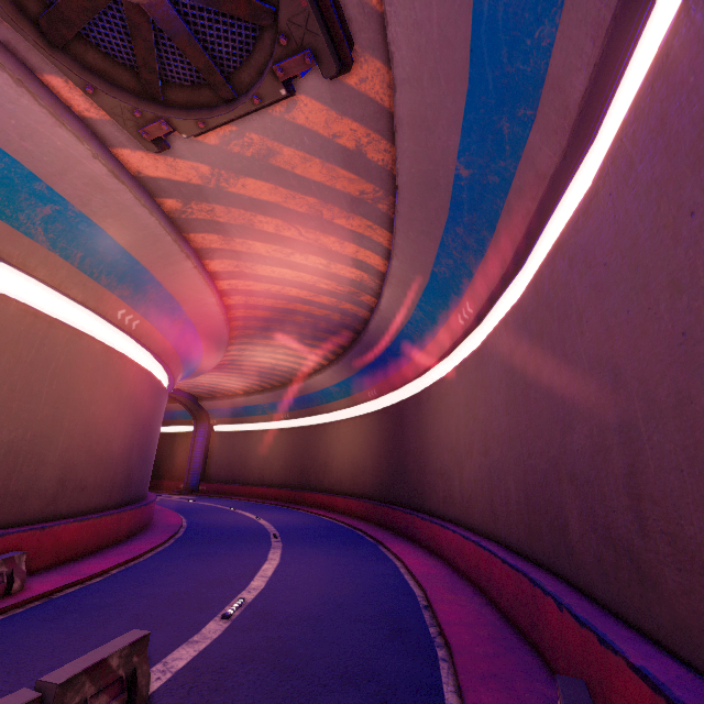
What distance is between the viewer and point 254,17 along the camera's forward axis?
663 centimetres

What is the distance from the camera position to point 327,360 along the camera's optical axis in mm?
28109

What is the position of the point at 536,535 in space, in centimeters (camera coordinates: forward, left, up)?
(812, -425, -422)

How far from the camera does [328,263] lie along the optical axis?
51.4ft

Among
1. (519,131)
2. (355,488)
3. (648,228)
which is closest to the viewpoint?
(648,228)

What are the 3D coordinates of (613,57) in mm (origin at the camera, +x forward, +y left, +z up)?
(4621, -3430, 3863)

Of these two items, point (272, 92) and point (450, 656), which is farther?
point (272, 92)

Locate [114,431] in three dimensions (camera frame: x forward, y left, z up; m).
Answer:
(14.85, 10.00, -3.36)

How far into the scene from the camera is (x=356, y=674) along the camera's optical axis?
604cm

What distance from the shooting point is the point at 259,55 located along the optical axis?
7.36 meters

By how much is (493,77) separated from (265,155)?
6.62 meters

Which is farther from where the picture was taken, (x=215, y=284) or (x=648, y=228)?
(x=215, y=284)

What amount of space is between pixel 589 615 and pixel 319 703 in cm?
420

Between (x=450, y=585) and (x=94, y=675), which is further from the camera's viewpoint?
(x=450, y=585)

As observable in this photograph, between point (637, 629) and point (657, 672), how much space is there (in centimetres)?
122

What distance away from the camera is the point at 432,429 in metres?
17.6

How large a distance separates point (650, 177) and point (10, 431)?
1533 centimetres

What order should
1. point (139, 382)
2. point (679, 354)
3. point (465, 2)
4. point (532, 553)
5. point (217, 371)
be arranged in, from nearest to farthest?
point (679, 354) < point (465, 2) < point (532, 553) < point (139, 382) < point (217, 371)

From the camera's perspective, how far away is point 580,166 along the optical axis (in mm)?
6336

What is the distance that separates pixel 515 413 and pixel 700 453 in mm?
5961

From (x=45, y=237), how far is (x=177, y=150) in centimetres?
469

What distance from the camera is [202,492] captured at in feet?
143

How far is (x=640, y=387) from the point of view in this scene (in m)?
4.54
